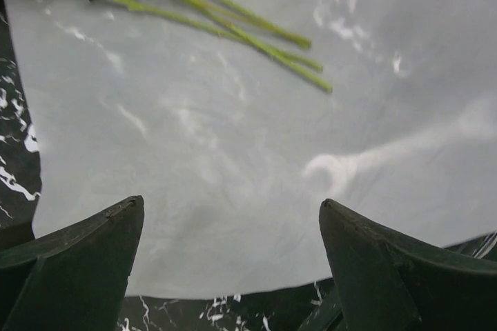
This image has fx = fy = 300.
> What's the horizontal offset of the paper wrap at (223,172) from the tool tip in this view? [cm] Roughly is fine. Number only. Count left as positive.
1
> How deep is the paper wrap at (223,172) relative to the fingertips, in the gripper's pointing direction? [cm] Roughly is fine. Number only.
12
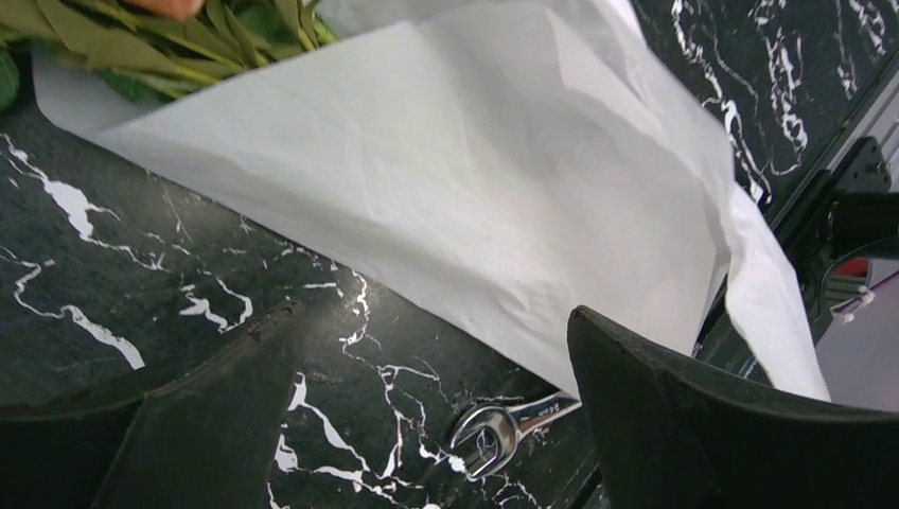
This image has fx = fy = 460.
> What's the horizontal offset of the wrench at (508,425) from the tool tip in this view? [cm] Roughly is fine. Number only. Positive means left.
-5
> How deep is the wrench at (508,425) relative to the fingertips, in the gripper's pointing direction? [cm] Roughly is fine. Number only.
3
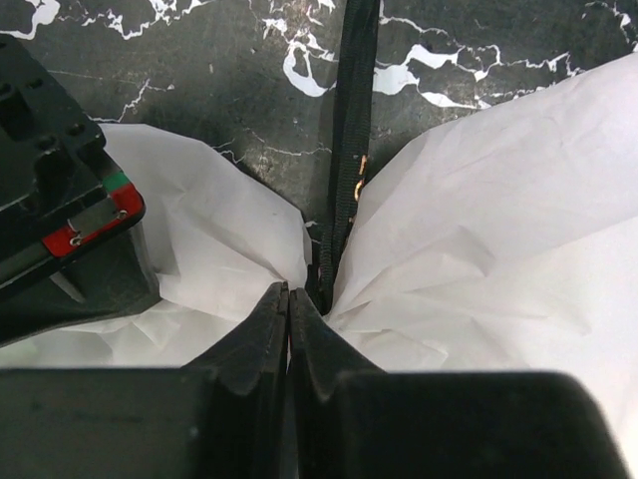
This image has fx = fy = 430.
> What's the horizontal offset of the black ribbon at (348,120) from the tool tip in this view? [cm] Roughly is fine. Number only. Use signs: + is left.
-2
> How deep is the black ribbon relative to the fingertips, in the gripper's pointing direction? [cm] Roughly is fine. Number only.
6
